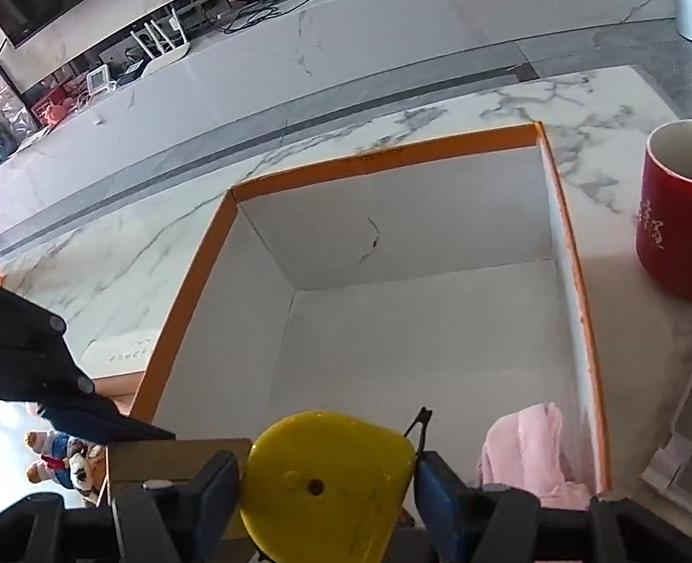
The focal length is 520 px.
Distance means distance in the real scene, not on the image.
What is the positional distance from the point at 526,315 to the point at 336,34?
163.4 centimetres

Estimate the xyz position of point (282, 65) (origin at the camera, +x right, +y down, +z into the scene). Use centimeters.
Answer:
(-22.4, -79.6, 181.1)

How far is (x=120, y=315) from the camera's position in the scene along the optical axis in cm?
55.2

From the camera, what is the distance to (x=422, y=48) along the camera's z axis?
173.5 cm

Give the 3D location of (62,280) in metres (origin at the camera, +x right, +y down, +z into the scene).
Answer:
(-0.403, -0.010, 0.676)

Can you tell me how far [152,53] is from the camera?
6.429 ft

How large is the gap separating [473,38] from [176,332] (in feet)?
5.700

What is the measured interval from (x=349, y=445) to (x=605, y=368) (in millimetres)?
254

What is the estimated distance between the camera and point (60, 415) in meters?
0.157

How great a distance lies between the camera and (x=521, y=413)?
226mm

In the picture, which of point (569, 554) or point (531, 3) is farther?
point (531, 3)

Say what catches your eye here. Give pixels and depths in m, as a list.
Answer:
- plush toy (63,459): 0.359 m
- marble table (408,125): 0.601 m
- yellow tape measure (331,491): 0.117 m
- pink cloth (528,449): 0.203 m

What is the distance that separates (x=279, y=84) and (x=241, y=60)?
17.2 cm

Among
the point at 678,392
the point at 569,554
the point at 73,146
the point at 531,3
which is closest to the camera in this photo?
the point at 569,554

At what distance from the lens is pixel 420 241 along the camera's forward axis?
0.394 metres

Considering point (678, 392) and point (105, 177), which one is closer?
point (678, 392)

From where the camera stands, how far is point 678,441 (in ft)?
0.740

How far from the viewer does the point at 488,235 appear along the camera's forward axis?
0.382m
